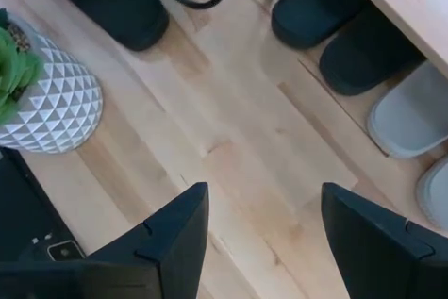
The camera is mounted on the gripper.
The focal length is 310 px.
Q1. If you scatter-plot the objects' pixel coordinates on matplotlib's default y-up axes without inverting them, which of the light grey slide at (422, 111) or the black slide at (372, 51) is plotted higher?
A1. the light grey slide

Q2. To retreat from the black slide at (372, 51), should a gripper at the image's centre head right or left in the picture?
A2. left

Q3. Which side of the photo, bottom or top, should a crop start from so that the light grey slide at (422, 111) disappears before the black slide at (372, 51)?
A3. bottom

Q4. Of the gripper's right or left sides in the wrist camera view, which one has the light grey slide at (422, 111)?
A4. right

